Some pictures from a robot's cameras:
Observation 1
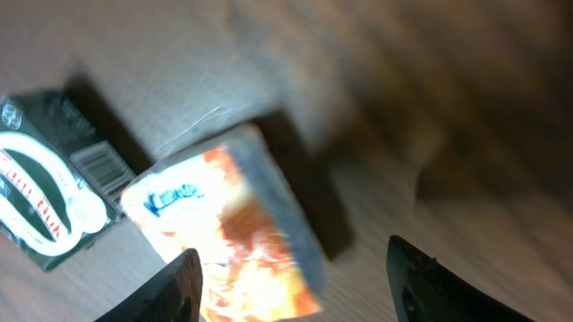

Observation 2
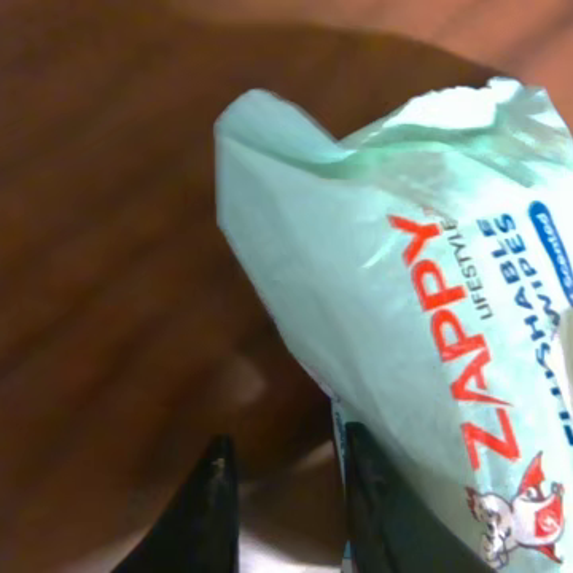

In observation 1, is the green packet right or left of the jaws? left
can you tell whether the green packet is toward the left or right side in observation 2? right
